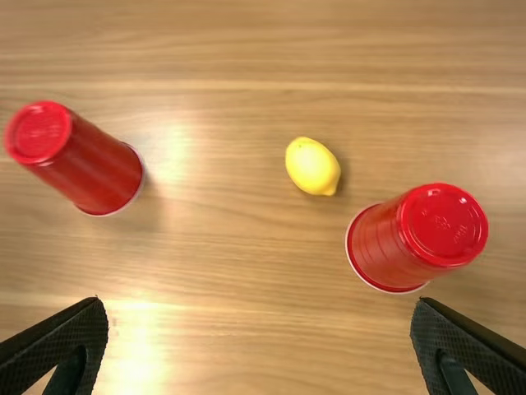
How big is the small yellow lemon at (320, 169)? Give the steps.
Physical span ≈ 5.9 cm
Endpoints: (285, 157), (340, 176)
Span in the image = √((340 − 285)² + (176 − 157)²) = 58 px
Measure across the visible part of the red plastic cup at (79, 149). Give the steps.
Physical span ≈ 7.0 cm
Endpoints: (52, 186), (96, 127)
Span in the image = √((96 − 52)² + (186 − 127)²) = 74 px
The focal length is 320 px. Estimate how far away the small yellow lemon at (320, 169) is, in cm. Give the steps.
Distance = focal length × physical span ÷ span in the image = 320 × 5.9 ÷ 58 = 32.6 cm
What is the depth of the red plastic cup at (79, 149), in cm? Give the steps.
Distance = focal length × physical span ÷ span in the image = 320 × 7.0 ÷ 74 = 30.3 cm
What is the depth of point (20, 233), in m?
0.371
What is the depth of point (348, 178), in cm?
36.0
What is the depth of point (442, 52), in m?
0.398
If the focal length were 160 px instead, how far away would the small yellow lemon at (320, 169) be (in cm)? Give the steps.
Distance = focal length × physical span ÷ span in the image = 160 × 5.9 ÷ 58 = 16.3 cm
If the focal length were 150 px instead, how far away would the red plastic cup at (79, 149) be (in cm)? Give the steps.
Distance = focal length × physical span ÷ span in the image = 150 × 7.0 ÷ 74 = 14.2 cm
